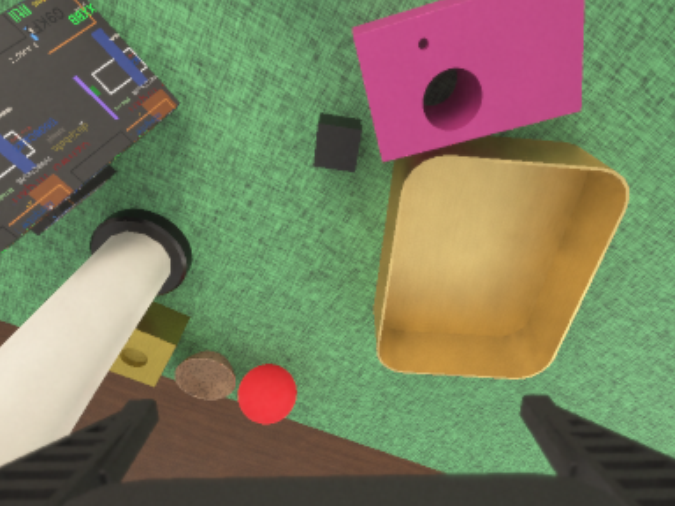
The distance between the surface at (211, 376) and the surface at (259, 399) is 9.1 centimeters.
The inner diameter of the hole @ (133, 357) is 2.8 centimeters.
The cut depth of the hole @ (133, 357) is 0.7 centimeters.
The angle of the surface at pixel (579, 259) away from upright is 0 degrees.
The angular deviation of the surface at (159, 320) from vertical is 0 degrees.
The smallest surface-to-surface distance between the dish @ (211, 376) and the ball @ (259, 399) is 0.7 centimeters.
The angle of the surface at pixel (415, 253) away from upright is 90 degrees.
